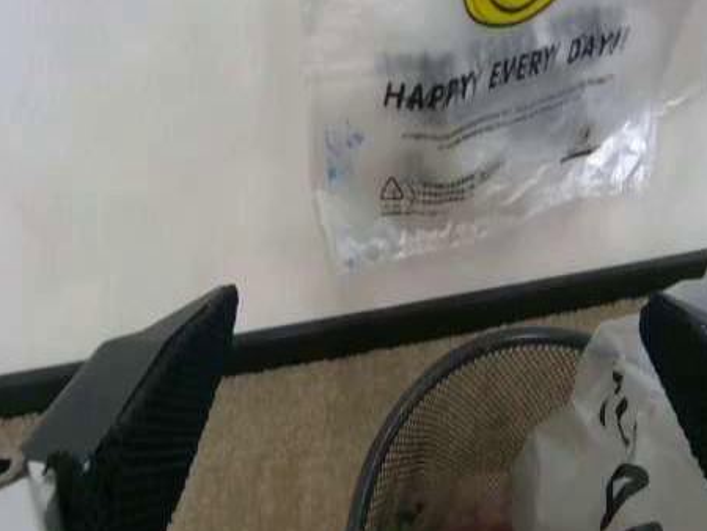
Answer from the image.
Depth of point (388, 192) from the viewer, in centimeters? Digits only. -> 40.6
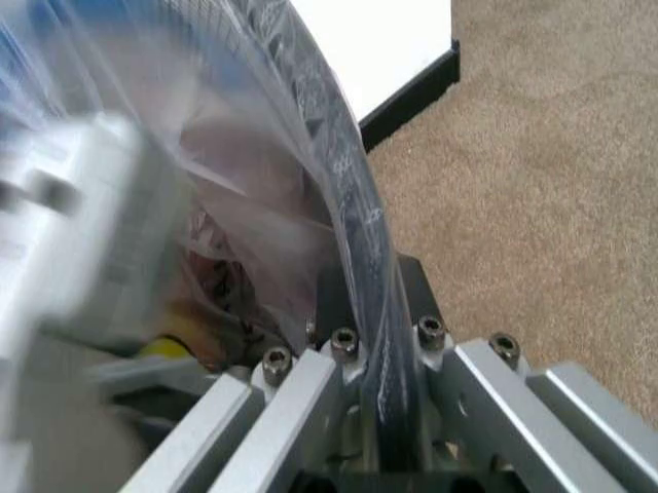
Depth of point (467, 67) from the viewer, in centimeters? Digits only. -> 56.3
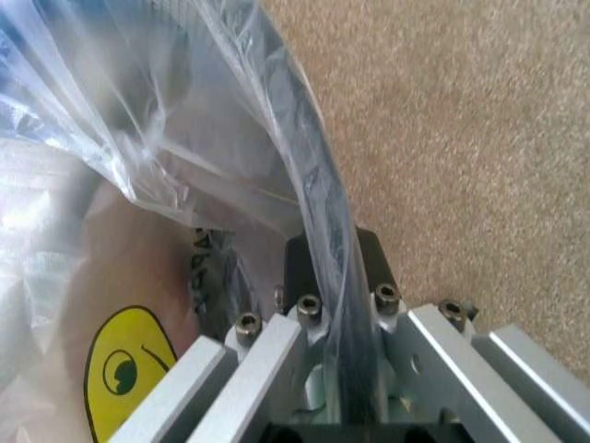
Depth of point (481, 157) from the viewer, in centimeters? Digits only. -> 25.6
